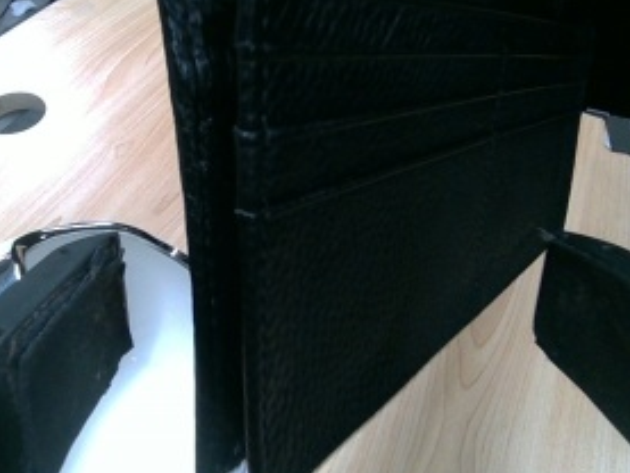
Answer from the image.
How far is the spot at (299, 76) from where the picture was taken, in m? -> 0.066 m.
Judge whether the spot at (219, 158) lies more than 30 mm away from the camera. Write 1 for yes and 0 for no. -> 1
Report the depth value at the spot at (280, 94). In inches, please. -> 2.5 in.
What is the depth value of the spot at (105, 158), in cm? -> 34.7 cm.
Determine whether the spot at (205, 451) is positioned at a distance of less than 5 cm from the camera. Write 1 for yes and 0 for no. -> 0
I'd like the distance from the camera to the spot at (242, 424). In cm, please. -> 7.7 cm.
